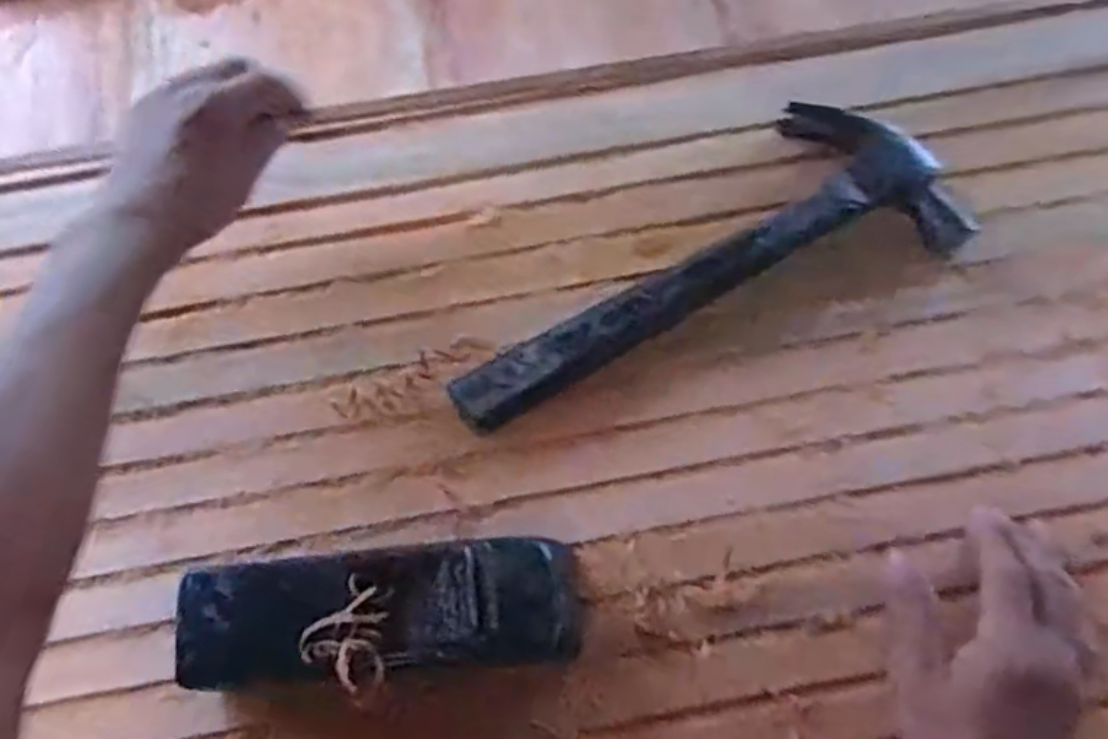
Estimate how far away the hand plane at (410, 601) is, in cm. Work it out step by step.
Edges: (175, 627), (581, 593)
Real span across the view ≈ 21.3 cm
Apparent span = √((581 - 175)² + (627 - 593)²) = 407 px
Focal length ≈ 850 px
Distance = focal length × real span / apparent span = 850 × 21.3 / 407 = 44.5 cm
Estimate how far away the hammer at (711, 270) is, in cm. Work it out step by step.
Edges: (446, 387), (949, 193)
Real span across the view ≈ 32.9 cm
Apparent span = √((949 - 446)² + (387 - 193)²) = 539 px
Distance = focal length × real span / apparent span = 850 × 32.9 / 539 = 51.9 cm
